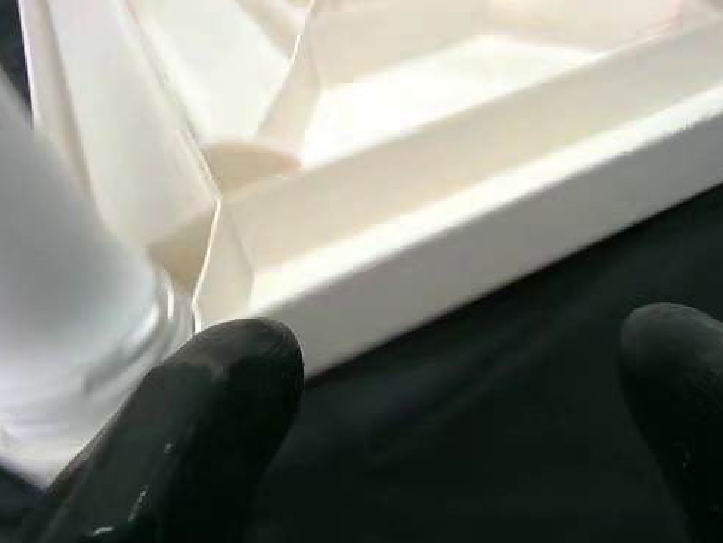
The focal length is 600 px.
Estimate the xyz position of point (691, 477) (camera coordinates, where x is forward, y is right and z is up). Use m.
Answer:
(0.076, 0.044, -0.027)

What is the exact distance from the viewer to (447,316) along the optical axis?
0.603 feet

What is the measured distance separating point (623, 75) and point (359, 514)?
183 millimetres

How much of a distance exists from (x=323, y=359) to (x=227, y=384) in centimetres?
9.5

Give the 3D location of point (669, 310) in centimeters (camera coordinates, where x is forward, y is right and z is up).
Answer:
(8.9, 4.7, -0.6)

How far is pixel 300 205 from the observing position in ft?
0.62

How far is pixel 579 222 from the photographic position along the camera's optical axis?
0.19 metres

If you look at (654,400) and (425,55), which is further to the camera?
(425,55)

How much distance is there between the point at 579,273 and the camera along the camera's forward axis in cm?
18.7

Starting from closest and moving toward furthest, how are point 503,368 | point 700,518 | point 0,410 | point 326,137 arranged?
point 700,518 → point 0,410 → point 503,368 → point 326,137

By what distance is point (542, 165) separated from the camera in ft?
0.73

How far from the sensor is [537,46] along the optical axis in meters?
0.28

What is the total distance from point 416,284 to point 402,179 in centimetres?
4.8

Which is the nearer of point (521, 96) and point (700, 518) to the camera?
point (700, 518)

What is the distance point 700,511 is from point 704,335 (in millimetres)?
23

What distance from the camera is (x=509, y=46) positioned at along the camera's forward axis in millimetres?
284

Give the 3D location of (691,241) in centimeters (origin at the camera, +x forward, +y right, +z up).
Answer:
(18.9, 10.8, 1.0)

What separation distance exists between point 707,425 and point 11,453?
135 millimetres

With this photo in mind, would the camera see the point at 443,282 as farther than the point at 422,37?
No

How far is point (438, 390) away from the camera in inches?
6.56

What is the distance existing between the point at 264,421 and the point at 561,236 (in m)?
0.13

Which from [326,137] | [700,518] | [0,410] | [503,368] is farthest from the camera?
[326,137]

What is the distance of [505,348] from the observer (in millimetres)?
172
